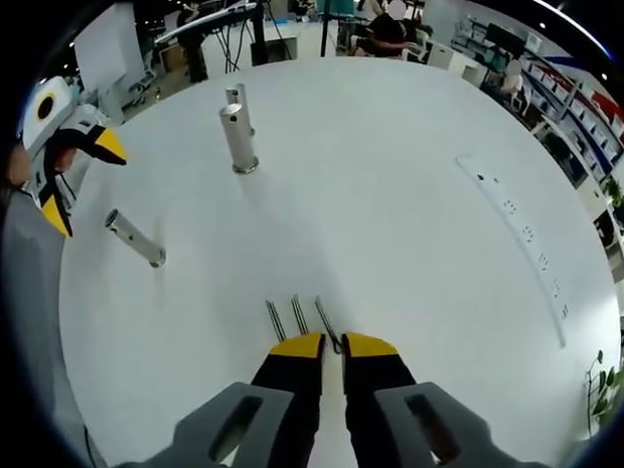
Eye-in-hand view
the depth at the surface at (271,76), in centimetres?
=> Looks like 32.9 centimetres.
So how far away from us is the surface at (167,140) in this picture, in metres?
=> Maybe 0.232 metres.
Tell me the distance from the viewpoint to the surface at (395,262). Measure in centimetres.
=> Its depth is about 14.9 centimetres.
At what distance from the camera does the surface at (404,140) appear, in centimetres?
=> Around 22.5 centimetres.
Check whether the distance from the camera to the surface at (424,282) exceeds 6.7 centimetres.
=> yep
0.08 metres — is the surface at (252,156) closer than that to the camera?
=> nope
